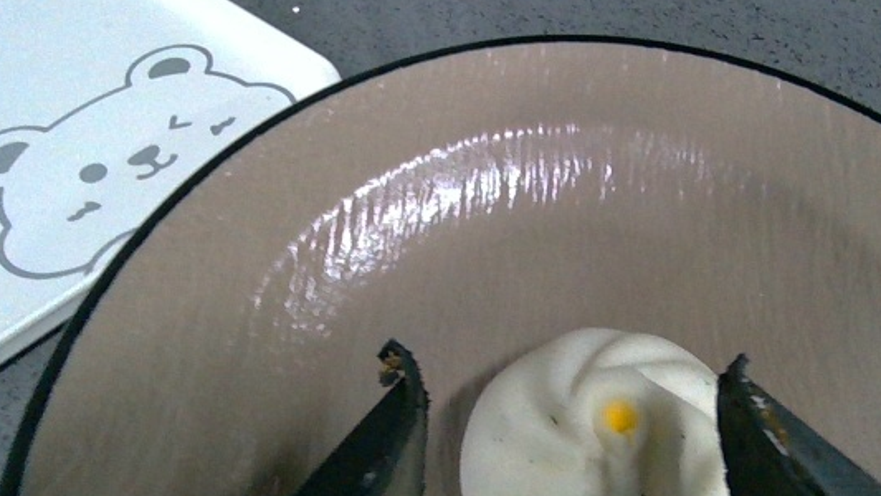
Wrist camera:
**Question:** In the wrist-mounted camera's picture, how far above or below the tool's aim does the white pleated bun @ (605, 485) appear in centimeters? Reply in plain English.
**Answer:** From the hand camera's perspective, the white pleated bun @ (605, 485) is offset from the gripper centerline by 1.8 centimetres down.

**Question:** Teleop here — fingers closer to the black-rimmed plate @ (638, 215) or the cream tray @ (93, 131)? Reply in plain English.
**Answer:** Given the black-rimmed plate @ (638, 215) and the cream tray @ (93, 131), the closer one to the gripper is the black-rimmed plate.

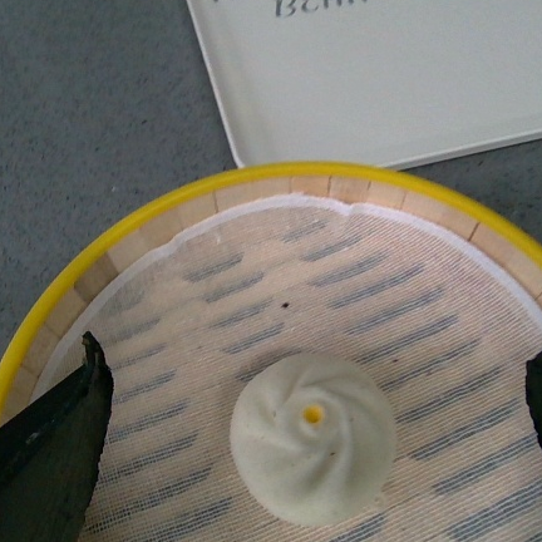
**Question:** In the wrist-mounted camera's picture, how far above or below the tool's aim does the bun appear in centimeters? Reply in plain English.
**Answer:** From the hand camera's perspective, the bun is offset from the gripper centerline by 5.5 centimetres down.

